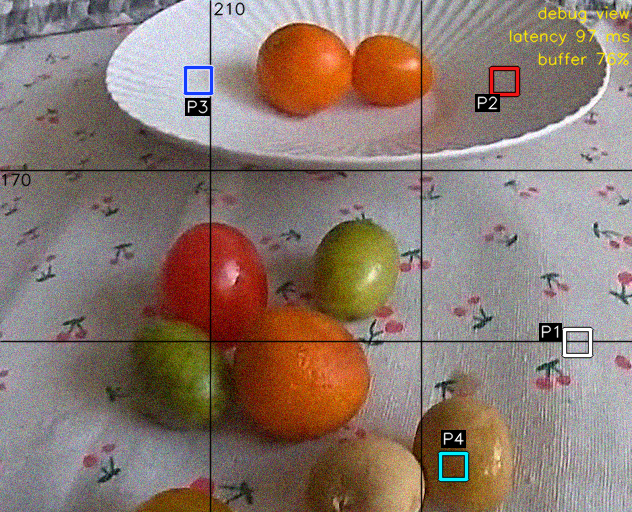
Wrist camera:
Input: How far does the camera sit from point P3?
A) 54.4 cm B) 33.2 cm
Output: B
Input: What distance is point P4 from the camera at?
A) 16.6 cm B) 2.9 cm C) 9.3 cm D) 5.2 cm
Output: A
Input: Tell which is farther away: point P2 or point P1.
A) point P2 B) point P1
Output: A
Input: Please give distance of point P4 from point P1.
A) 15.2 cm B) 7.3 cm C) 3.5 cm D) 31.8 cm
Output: B
